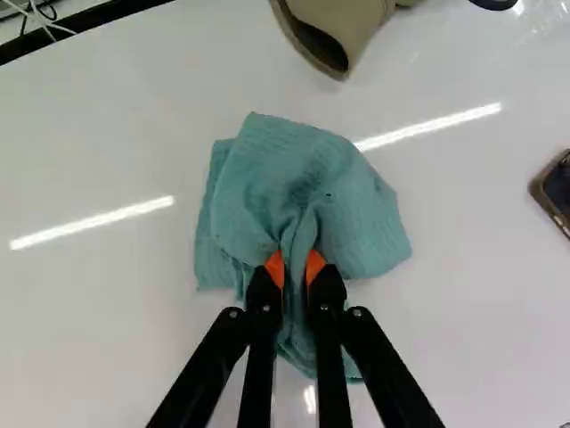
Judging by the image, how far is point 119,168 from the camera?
0.751 ft

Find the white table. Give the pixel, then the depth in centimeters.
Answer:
(107, 321), 20.8 centimeters

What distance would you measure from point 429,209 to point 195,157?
256 millimetres

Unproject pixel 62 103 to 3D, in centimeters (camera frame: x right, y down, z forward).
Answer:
(-27.0, -13.8, 23.9)

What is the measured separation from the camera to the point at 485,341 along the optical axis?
204 millimetres

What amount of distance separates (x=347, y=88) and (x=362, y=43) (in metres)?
0.04

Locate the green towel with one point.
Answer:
(294,175)

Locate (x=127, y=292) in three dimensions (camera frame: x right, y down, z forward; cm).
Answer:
(-16.7, 7.2, 21.2)

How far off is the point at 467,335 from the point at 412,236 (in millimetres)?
108

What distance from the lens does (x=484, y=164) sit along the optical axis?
22.8 cm

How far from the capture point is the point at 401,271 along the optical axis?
21.4cm

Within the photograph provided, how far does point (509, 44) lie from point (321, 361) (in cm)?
41.0

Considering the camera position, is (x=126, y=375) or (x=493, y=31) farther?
(x=493, y=31)

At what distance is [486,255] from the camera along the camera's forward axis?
0.21m

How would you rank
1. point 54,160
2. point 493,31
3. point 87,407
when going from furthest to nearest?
point 493,31 > point 54,160 > point 87,407

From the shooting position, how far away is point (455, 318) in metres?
0.21

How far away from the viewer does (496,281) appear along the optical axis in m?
0.21

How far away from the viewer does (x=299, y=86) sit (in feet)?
0.80

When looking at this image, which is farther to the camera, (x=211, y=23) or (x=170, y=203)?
(x=211, y=23)
